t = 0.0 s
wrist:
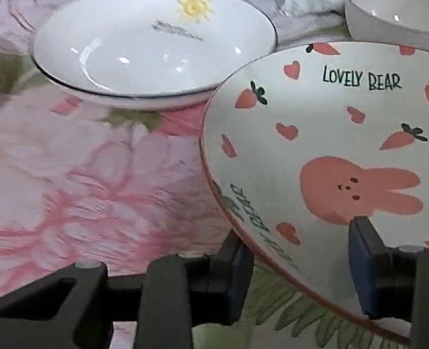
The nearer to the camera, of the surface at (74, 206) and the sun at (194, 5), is the surface at (74, 206).
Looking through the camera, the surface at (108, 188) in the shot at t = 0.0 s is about 288 millimeters away.
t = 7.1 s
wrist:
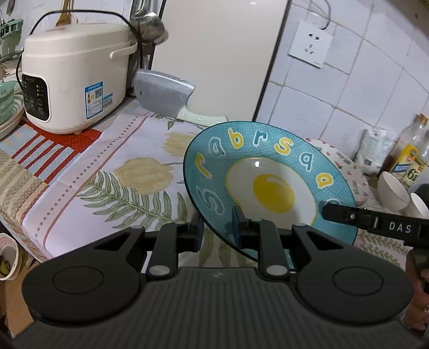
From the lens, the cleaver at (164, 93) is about 426 millimeters away.
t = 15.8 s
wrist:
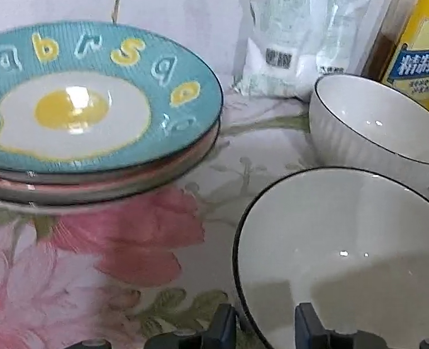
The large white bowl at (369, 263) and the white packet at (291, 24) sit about 224 millimeters from each other.
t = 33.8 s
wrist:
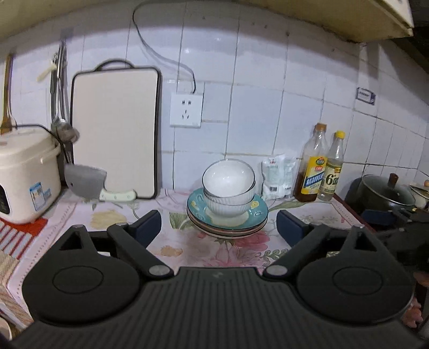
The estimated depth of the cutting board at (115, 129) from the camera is 488 millimeters.
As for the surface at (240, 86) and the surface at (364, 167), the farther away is the surface at (364, 167).
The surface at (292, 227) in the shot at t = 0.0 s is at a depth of 181 millimeters.
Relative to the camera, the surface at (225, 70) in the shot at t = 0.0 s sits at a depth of 382 millimeters.
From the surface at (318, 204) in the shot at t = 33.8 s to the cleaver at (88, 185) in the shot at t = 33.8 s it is 729 millimeters.
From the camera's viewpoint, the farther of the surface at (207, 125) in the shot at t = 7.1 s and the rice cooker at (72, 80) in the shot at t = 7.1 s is the surface at (207, 125) in the shot at t = 7.1 s.
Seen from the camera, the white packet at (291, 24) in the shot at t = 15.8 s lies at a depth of 342 millimeters.
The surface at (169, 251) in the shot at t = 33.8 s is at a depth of 382 millimeters.
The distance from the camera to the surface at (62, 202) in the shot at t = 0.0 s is 278 millimeters.
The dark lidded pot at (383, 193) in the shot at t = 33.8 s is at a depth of 493 millimeters.
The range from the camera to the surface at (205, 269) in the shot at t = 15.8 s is 209 millimeters.
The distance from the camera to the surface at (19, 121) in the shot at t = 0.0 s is 331 millimeters.
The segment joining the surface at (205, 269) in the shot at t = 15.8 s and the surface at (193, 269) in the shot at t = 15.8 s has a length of 7 millimeters.
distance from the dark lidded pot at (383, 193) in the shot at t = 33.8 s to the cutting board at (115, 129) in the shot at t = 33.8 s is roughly 854 millimeters
